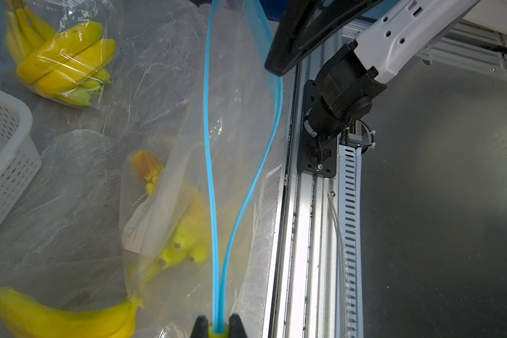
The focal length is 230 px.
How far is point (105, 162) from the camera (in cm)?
39.9
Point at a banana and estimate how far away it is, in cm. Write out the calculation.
Pixel: (81, 36)
Edges: (18, 75), (99, 23)
Span in pixels = sqrt((99 - 18)^2 + (75 - 23)^2) = 96 px
Physical span: about 14.5 cm
Depth = focal length * physical span / span in pixels = 230 * 14.5 / 96 = 34.7 cm
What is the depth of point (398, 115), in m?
0.498
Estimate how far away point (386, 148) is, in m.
0.468
